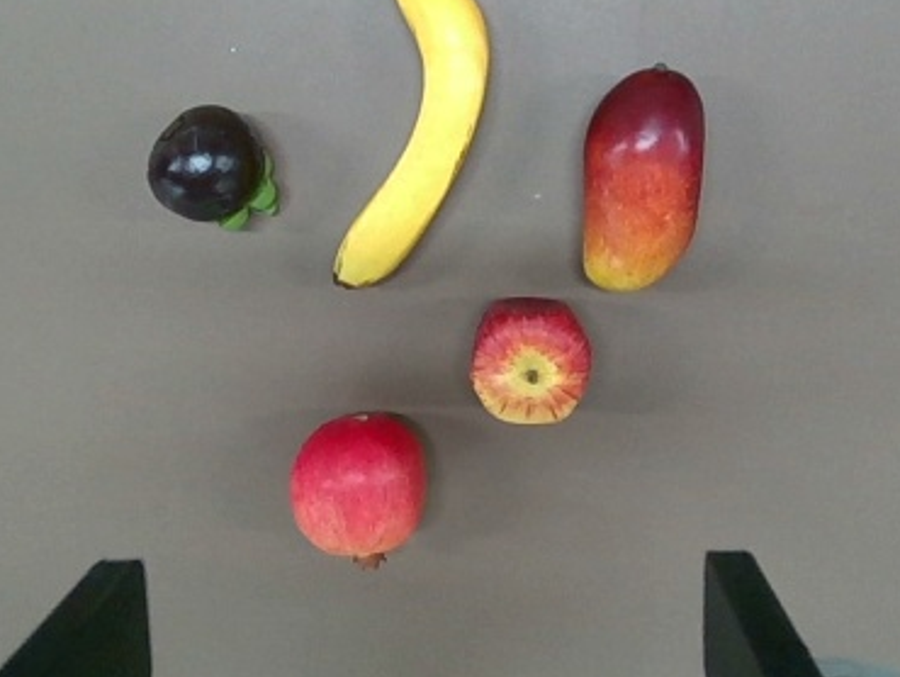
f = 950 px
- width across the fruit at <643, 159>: 6.0 cm
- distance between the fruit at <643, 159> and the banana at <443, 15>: 12.7 cm
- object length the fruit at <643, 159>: 11.4 cm
